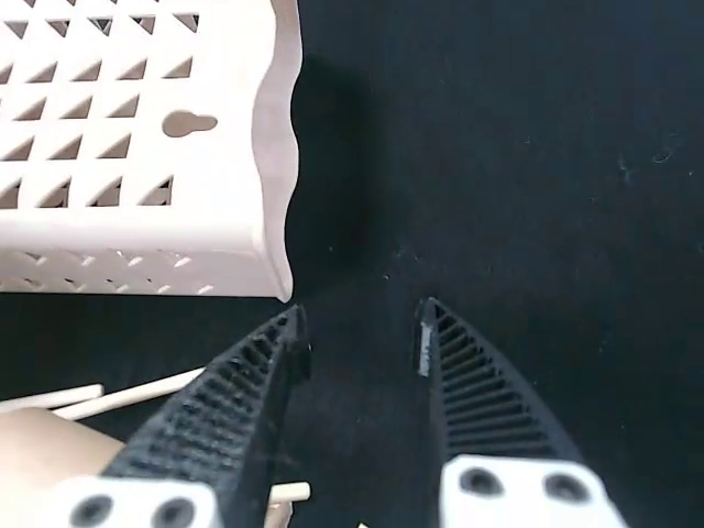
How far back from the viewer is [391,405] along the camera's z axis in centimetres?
19.4

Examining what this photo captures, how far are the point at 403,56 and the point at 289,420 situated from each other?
189mm

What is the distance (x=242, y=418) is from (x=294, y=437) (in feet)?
0.33

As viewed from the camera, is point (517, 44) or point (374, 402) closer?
point (374, 402)

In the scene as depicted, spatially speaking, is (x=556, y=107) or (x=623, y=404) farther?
(x=556, y=107)

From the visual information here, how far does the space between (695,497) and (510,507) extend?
15.5cm

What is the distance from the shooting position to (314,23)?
0.894ft

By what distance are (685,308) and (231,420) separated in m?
0.20

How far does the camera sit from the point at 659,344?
7.92 inches

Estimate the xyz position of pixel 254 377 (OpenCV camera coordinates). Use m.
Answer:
(-0.020, 0.026, 0.109)

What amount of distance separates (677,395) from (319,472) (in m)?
0.14

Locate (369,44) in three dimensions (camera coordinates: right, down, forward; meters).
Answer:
(0.012, -0.112, 0.265)

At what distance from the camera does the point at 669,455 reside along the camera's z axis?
18.5 centimetres

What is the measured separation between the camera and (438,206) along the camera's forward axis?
22.7 centimetres

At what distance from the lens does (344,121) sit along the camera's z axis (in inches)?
9.71

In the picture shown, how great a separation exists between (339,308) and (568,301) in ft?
0.31

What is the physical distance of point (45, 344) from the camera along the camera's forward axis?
0.21 meters

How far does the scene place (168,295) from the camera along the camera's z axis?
0.21 metres

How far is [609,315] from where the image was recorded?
0.676 feet

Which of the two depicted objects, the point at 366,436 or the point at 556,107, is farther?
the point at 556,107

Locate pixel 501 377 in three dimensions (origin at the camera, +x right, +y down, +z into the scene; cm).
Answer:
(3.3, 2.5, 10.5)
